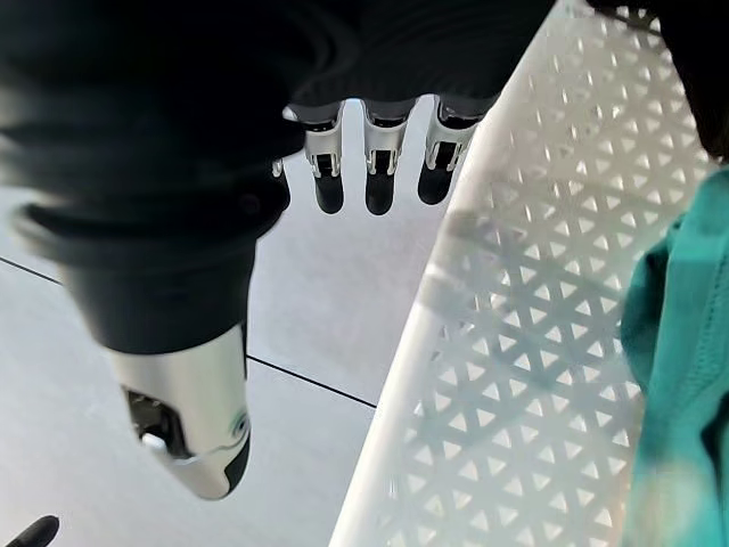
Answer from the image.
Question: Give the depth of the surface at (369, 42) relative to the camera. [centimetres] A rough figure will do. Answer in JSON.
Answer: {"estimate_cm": 6}

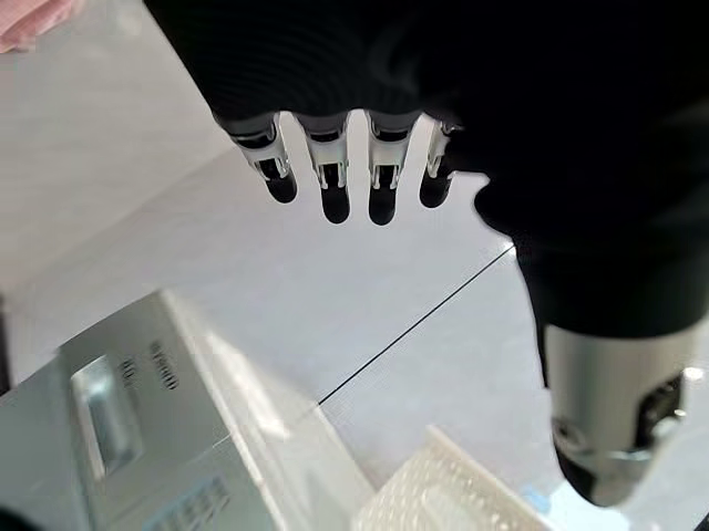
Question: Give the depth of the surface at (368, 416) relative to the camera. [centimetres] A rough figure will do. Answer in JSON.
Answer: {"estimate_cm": 79}

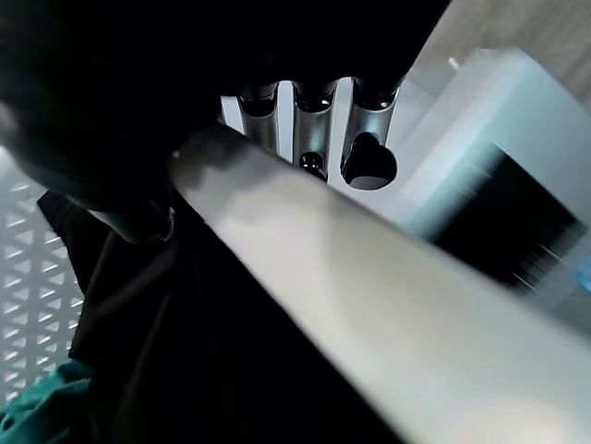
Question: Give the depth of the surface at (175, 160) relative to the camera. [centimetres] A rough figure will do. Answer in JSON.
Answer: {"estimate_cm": 7}

